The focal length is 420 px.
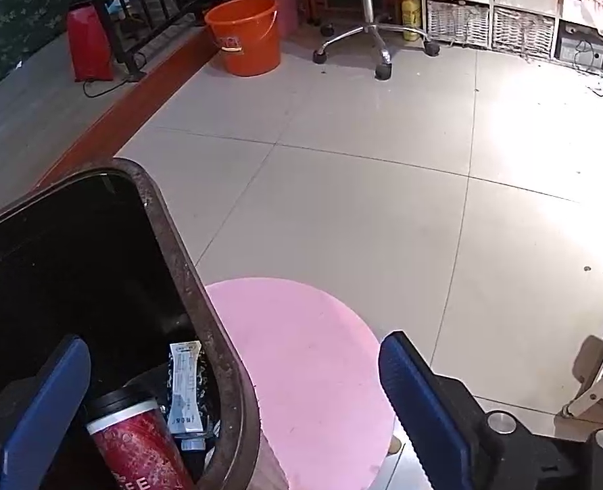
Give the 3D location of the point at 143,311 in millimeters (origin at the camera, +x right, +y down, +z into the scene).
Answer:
(-173, 76, 435)

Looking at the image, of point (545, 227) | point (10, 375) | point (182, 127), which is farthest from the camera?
point (182, 127)

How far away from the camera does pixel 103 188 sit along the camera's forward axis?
314mm

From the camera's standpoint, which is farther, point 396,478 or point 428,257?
point 428,257

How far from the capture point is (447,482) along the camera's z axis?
74 millimetres

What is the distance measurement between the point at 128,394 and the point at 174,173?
95.5 cm

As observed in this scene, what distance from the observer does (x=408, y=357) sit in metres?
0.105

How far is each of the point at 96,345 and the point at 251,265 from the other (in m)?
0.556

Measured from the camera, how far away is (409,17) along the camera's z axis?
58.84 inches

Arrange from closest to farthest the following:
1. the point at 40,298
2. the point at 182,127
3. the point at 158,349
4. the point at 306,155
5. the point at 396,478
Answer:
the point at 40,298 → the point at 158,349 → the point at 396,478 → the point at 306,155 → the point at 182,127

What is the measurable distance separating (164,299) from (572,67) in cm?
177.1

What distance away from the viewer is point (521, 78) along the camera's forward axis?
1323mm

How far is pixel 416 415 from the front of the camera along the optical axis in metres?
0.094

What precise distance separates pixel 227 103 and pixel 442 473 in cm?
150.3

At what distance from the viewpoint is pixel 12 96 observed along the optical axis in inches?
63.63

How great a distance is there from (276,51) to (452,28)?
741 millimetres

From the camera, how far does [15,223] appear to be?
0.297 metres

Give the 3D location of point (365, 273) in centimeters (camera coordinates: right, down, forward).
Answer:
(14.2, 6.3, 91.4)

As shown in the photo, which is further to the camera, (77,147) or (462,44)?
(462,44)

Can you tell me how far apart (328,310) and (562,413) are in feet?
1.813

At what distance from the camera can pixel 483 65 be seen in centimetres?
140.3

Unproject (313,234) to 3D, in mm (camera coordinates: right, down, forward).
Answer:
(29, -26, 1001)

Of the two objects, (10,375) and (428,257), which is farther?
(428,257)
